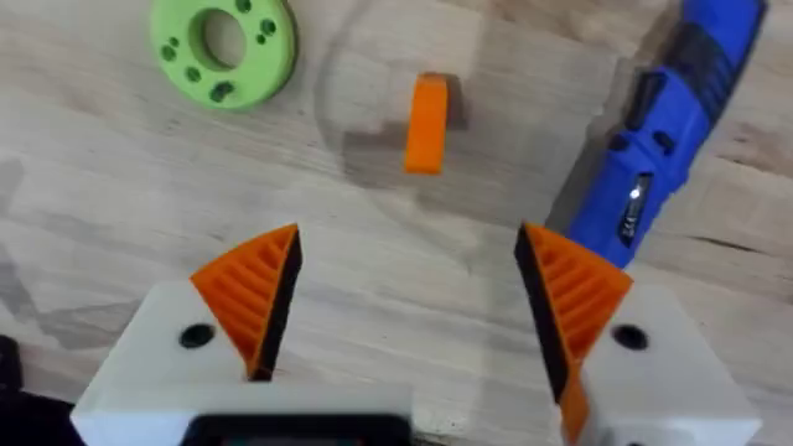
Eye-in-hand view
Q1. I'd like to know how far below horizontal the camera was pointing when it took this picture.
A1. About 64 deg.

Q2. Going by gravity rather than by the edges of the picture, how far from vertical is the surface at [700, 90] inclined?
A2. About 83 deg.

